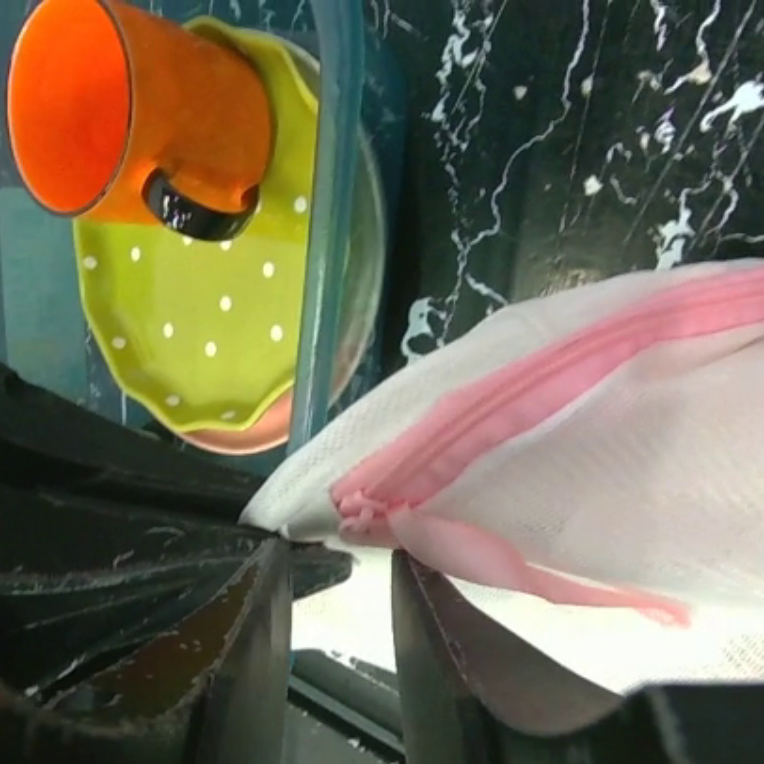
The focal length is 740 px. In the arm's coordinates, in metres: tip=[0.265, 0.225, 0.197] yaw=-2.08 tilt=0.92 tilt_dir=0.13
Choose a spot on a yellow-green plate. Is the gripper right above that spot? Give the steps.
Yellow-green plate: at (194, 320)
Spot straight below the gripper: (345, 551)
Offset right in the image ≈ -0.219 m
Offset up in the image ≈ 0.050 m
Image right, in the arm's axes = (cos(yaw), sin(yaw)) = (cos(-2.08), sin(-2.08)) = (-0.487, -0.873)
Image up, in the arm's axes = (-sin(yaw), cos(yaw)) = (0.873, -0.487)
Move = offset right × image right + offset up × image up = -0.219 × (-0.487, -0.873) + 0.050 × (0.873, -0.487) = (0.150, 0.167) m
Target = tip + move = (0.265, 0.225) + (0.150, 0.167) = (0.415, 0.392) m
Distance to move = √(0.150² + 0.167²) = 0.224 m
Lined up (within 0.02 m)? 0.224 ≥ 0.02, so no
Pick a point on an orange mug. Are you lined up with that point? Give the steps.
Orange mug: at (140, 121)
Spot straight below the gripper: (345, 551)
Offset right in the image ≈ -0.152 m
Offset up in the image ≈ 0.124 m
Image right, in the arm's axes = (cos(yaw), sin(yaw)) = (cos(-2.08), sin(-2.08)) = (-0.487, -0.873)
Image up, in the arm's axes = (-sin(yaw), cos(yaw)) = (0.873, -0.487)
Move = offset right × image right + offset up × image up = -0.152 × (-0.487, -0.873) + 0.124 × (0.873, -0.487) = (0.182, 0.072) m
Target = tip + move = (0.265, 0.225) + (0.182, 0.072) = (0.447, 0.297) m
Distance to move = √(0.182² + 0.072²) = 0.196 m
Lined up (within 0.02 m)? 0.196 ≥ 0.02, so no
